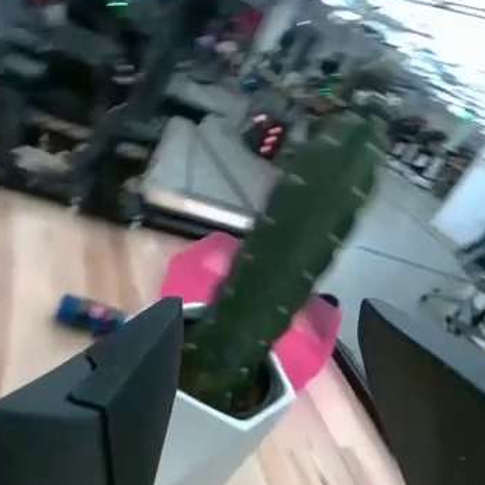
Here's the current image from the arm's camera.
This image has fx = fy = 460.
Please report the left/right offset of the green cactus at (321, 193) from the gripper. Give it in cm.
5.1 cm right

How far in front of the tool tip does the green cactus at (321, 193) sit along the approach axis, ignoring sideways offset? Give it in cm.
20.1 cm

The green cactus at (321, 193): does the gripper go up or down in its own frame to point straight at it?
down

